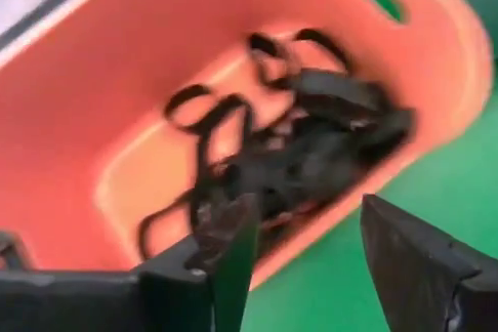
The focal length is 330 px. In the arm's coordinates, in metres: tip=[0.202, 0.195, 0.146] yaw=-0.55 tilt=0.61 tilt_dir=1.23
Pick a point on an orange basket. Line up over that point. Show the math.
Orange basket: pixel (67, 158)
Spot straight below the gripper: (310, 220)
Offset right in the picture: about -0.184 m
Offset up in the picture: about 0.048 m
Picture right, in the arm's axes = (cos(yaw), sin(yaw)) = (cos(-0.55), sin(-0.55)) = (0.853, -0.523)
Picture up, in the arm's axes = (-sin(yaw), cos(yaw)) = (0.523, 0.853)
Move = offset right * picture right + offset up * picture up = -0.184 * (0.853, -0.523) + 0.048 * (0.523, 0.853) = (-0.132, 0.137) m
New position = tip + move = (0.202, 0.195) + (-0.132, 0.137) = (0.070, 0.332) m
Length of the move = sqrt((-0.132)^2 + 0.137^2) = 0.190 m
Lined up to begin with (within 0.02 m)? 0.190 >= 0.02, so no
